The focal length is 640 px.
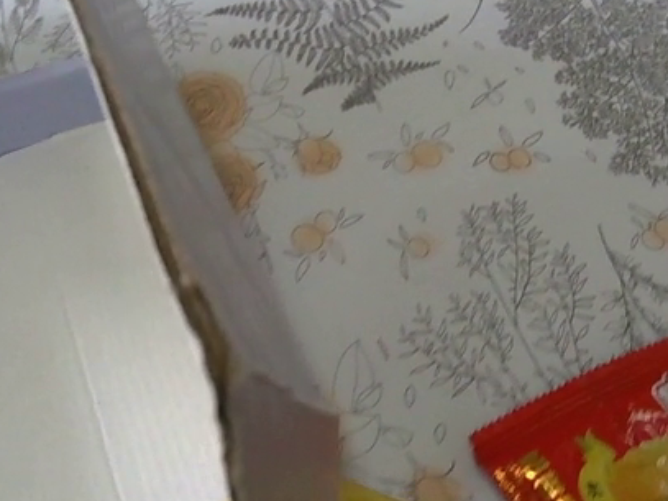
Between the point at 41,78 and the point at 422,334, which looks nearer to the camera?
the point at 422,334

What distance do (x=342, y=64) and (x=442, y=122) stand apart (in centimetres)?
5.3

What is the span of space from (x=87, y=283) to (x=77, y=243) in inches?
0.72

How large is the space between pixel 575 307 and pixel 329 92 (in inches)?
5.30

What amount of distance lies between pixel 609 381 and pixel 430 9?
0.609 feet

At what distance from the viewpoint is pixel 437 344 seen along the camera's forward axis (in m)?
0.229

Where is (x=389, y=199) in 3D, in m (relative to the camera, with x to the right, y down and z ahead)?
(0.022, -0.020, 0.256)

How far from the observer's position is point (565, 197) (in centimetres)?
25.6

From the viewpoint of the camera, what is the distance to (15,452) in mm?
213

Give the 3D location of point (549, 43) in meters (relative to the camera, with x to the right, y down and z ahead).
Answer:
(0.096, -0.092, 0.292)

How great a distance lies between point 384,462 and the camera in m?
0.211

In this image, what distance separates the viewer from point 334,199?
257 millimetres

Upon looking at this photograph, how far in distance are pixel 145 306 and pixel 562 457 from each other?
15.2 cm

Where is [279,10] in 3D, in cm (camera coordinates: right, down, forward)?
(-2.6, -11.3, 30.4)

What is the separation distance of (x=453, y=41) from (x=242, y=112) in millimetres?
101

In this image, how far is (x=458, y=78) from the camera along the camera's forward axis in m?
0.284

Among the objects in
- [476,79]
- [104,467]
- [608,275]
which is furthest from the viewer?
[476,79]

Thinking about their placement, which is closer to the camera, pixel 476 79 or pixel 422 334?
pixel 422 334

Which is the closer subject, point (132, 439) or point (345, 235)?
point (132, 439)

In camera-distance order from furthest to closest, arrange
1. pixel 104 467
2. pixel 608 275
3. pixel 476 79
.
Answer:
1. pixel 476 79
2. pixel 608 275
3. pixel 104 467

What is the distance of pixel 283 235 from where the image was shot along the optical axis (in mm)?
250

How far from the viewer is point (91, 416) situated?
21.8cm

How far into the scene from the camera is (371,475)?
0.209 m
